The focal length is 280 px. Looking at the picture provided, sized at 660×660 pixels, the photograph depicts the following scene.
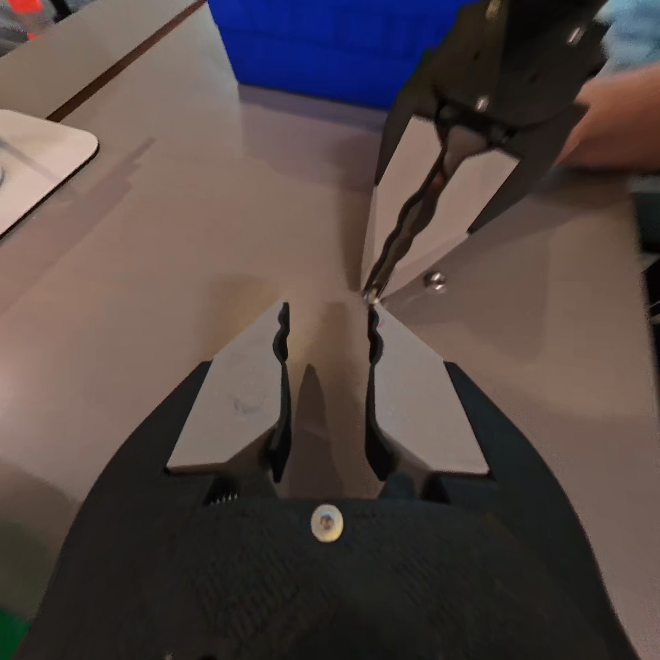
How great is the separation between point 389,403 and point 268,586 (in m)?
0.048

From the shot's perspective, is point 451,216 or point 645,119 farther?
point 645,119

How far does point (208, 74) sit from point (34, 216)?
261mm

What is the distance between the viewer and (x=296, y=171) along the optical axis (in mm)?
269

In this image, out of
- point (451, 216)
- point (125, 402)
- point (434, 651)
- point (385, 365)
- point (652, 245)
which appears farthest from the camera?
point (652, 245)

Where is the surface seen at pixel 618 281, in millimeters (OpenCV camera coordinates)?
(220, -37, 211)

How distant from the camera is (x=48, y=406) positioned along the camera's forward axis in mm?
181

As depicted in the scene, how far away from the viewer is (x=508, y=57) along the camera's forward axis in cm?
13.6

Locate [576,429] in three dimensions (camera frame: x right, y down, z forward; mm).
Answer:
(150, 61, 169)

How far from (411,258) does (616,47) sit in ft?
7.400

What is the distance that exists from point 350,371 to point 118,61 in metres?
0.507

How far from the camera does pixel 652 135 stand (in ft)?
0.678

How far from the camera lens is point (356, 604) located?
4.1 centimetres

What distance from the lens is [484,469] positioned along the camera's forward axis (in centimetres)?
6.2

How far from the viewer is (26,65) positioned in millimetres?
359

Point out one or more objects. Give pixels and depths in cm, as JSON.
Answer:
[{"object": "silver nut", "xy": [433, 282], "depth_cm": 21.3}]

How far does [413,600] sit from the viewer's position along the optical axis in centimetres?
4.1

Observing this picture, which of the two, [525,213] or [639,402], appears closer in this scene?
[639,402]
